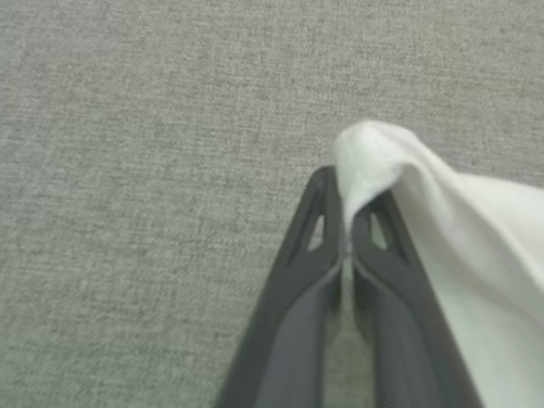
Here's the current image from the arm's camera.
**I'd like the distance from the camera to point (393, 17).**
16.0 cm

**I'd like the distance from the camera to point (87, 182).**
13.7 cm

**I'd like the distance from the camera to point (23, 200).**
13.5 cm

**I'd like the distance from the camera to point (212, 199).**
13.3 cm

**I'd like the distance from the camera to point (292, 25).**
16.0 cm

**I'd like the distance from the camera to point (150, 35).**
15.9 cm

